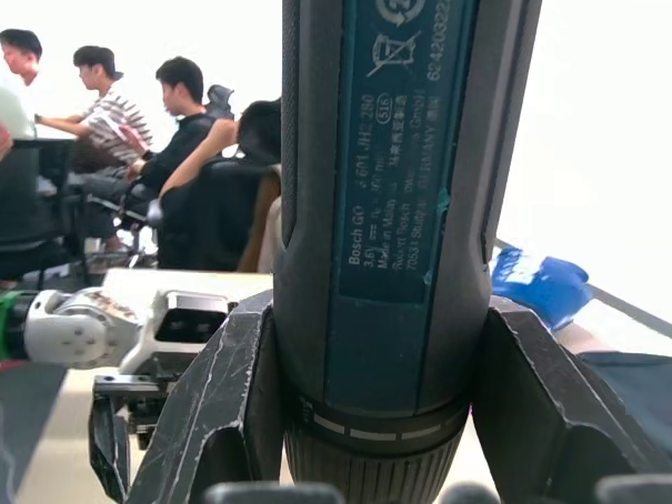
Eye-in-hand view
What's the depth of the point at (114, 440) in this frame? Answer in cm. About 27.4 cm.
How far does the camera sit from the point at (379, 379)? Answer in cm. It's 7.0 cm away.
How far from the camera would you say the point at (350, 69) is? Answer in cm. Estimated at 5.7 cm.
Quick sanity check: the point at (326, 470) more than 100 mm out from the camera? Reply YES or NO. NO
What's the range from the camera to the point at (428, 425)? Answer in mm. Estimated at 74 mm.
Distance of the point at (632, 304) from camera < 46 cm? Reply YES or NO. NO
